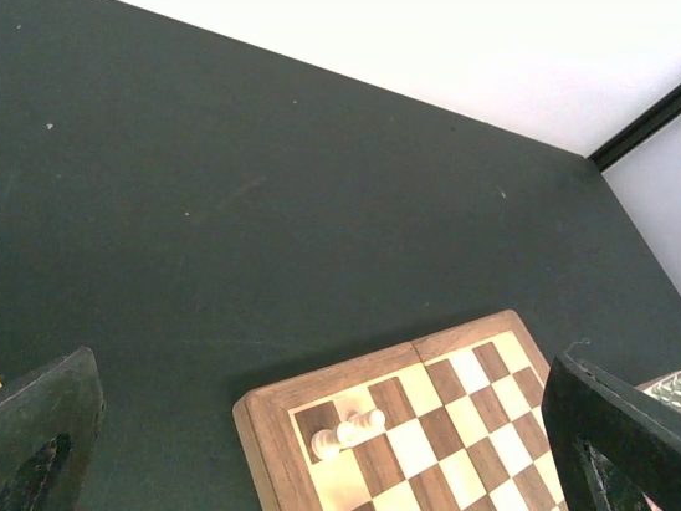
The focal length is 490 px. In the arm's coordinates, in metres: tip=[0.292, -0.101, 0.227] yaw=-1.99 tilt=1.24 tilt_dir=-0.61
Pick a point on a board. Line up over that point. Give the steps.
Board: pixel (461, 443)
Spot straight below the gripper: below the image
Offset right in the image ≈ 0.210 m
Offset up in the image ≈ 0.074 m
Image right, in the arm's axes = (cos(yaw), sin(yaw)) = (cos(-1.99), sin(-1.99)) = (-0.407, -0.913)
Image up, in the arm's axes = (-sin(yaw), cos(yaw)) = (0.913, -0.407)
Move = offset right × image right + offset up × image up = 0.210 × (-0.407, -0.913) + 0.074 × (0.913, -0.407) = (-0.018, -0.222) m
New position = tip + move = (0.292, -0.101) + (-0.018, -0.222) = (0.274, -0.323) m
Distance to move = √((-0.018)² + (-0.222)²) = 0.223 m
Already lined up (within 0.02 m)? 0.223 ≥ 0.02, so no
